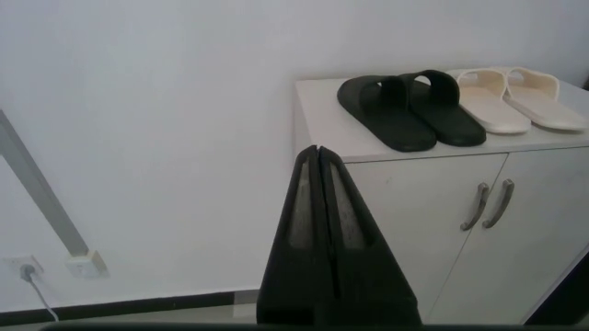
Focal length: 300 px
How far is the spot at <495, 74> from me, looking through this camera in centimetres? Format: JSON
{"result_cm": 41.5}
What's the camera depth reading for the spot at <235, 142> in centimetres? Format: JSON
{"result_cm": 56.5}
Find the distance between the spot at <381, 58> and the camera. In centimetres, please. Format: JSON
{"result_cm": 51.3}
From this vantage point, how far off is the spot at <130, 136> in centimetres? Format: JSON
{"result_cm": 53.2}
